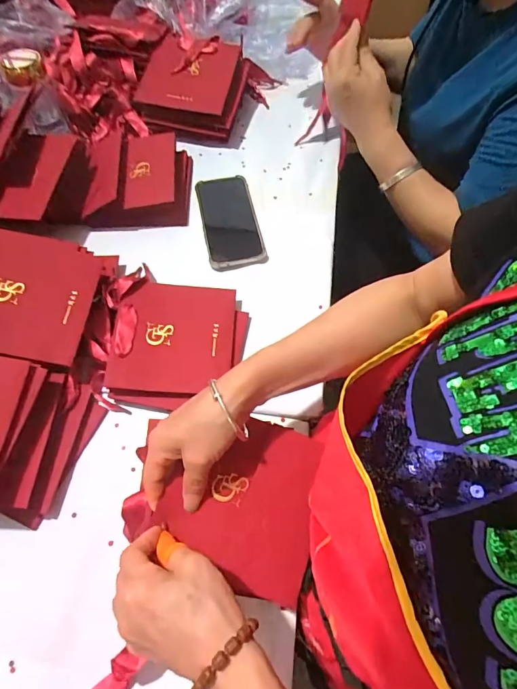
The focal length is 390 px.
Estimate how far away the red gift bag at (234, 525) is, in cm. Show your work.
Edges: (123, 501), (308, 557)
True size across the line of sight ~ 17.0 cm
Size in pixels = sqrt((308 - 123)**2 + (557 - 501)**2) = 193 px
Distance = focal length * true size / size in pixels = 390 * 17.0 / 193 = 34.4 cm
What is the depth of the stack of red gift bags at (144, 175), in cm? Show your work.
Edges: (82, 219), (189, 219)
True size across the line of sight ~ 15.8 cm
Size in pixels = 189 - 82 = 107 px
Distance = focal length * true size / size in pixels = 390 * 15.8 / 107 = 57.6 cm
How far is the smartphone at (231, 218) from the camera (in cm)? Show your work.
Edges: (222, 178), (240, 268)
True size across the line of sight ~ 13.2 cm
Size in pixels = sqrt((240 - 222)**2 + (268 - 178)**2) = 92 px
Distance = focal length * true size / size in pixels = 390 * 13.2 / 92 = 56.0 cm
